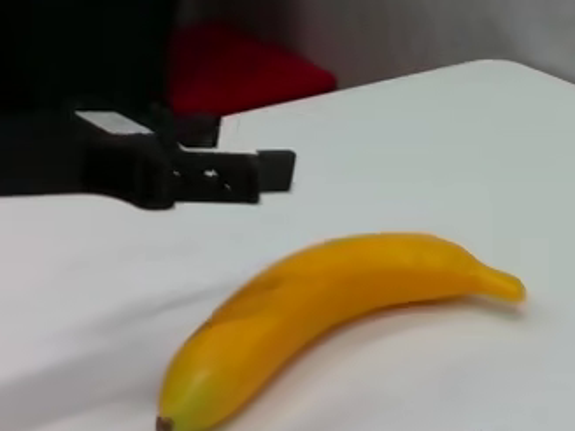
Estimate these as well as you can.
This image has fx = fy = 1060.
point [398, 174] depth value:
71 cm
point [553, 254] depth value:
59 cm
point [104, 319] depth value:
56 cm
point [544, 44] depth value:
89 cm
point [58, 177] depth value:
44 cm
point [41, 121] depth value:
44 cm
